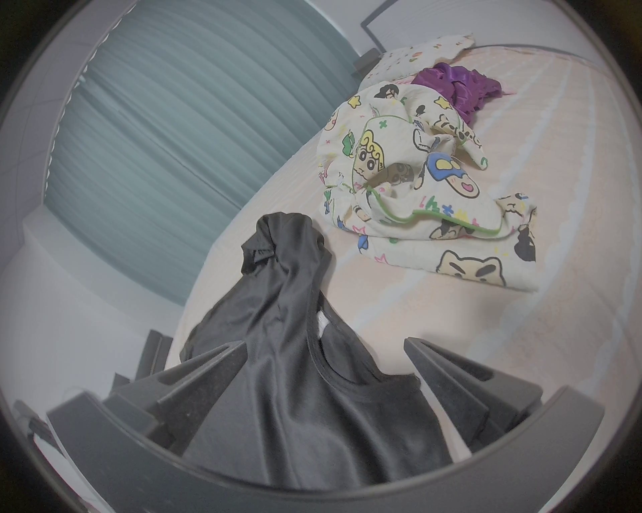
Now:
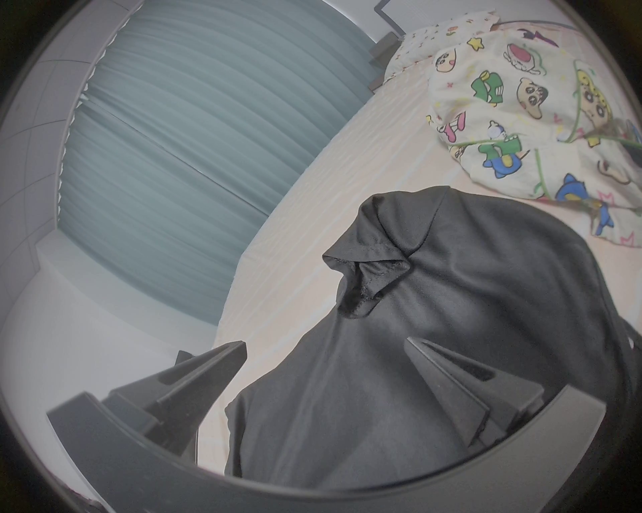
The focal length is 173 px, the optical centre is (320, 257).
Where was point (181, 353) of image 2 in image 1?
[152, 332]
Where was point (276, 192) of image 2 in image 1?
[250, 188]
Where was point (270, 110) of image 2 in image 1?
[252, 113]
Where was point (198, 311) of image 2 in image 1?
[169, 294]
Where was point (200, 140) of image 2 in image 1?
[185, 134]
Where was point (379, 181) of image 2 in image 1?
[295, 202]
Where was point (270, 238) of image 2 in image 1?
[234, 231]
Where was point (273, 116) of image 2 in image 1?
[253, 119]
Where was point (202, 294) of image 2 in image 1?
[174, 278]
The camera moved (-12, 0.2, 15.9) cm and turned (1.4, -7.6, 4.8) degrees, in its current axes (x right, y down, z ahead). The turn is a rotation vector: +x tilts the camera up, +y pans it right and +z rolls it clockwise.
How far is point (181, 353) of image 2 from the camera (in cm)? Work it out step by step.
In image 1: (152, 332)
Lens distortion: too large to triangulate
Depth ≈ 141.4 cm
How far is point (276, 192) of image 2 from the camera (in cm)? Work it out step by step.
In image 1: (250, 188)
Lens distortion: small
With the camera's turn undone = (250, 188) rotated by (-1.4, 7.6, -4.8) degrees = (271, 201)
Disparity in y = 201 − 192 = 9 px, too small to triangulate
Depth ≈ 130.9 cm
